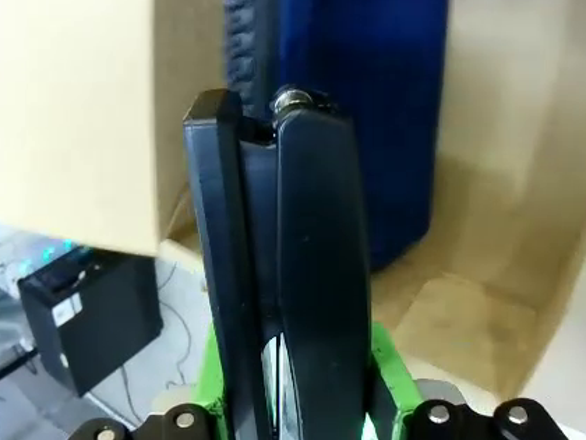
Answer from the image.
Say the depth of the navy pouch at (384, 49).
Answer: It's 18.9 cm away.
The navy pouch at (384, 49) is how far from the black stapler at (293, 287)?
Answer: Best guess: 12.1 cm.
Please determine whether point (286, 256) is closer to the camera than point (472, 354).
Answer: yes
